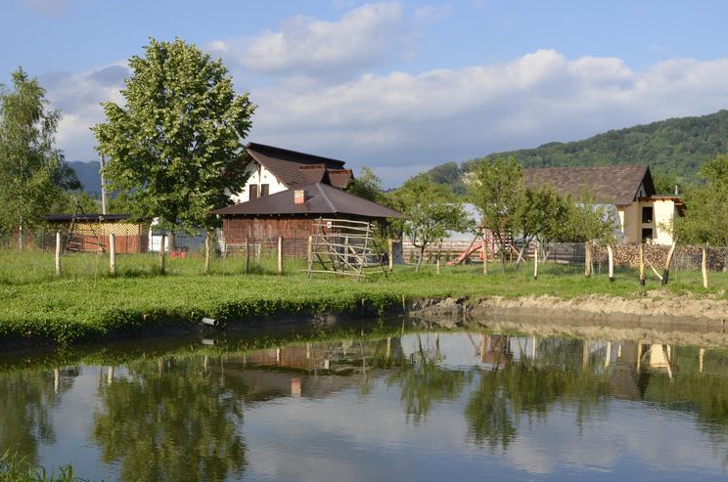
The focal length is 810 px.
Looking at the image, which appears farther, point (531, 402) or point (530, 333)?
point (530, 333)

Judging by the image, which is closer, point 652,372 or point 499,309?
point 652,372

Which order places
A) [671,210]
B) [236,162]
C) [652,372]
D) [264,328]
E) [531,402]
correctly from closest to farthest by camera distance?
[531,402] < [652,372] < [264,328] < [236,162] < [671,210]

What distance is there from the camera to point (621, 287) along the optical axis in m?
27.2

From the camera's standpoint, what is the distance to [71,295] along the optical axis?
19.8 m

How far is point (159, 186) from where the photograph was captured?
136ft

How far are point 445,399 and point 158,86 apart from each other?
33.1 metres

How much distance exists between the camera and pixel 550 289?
90.5ft

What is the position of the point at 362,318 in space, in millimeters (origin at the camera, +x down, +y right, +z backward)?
(2358, -40, -24607)

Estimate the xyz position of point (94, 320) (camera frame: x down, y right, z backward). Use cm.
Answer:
(169, -571, -1739)

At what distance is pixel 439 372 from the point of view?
15709 mm

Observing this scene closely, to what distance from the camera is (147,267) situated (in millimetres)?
27354

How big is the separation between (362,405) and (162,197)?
30.4 metres

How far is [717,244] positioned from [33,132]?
4051 centimetres

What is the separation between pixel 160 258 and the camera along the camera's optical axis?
2730cm

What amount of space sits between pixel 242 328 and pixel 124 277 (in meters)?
5.58

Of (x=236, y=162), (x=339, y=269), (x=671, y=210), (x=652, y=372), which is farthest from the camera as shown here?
(x=671, y=210)

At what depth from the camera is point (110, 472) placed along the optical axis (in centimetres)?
852

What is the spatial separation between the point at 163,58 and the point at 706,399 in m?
35.8

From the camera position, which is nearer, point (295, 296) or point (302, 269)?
point (295, 296)

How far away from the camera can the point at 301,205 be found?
45854 mm

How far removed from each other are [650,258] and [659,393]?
112 feet

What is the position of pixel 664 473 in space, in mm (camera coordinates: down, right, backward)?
(2654, 3429, -9006)
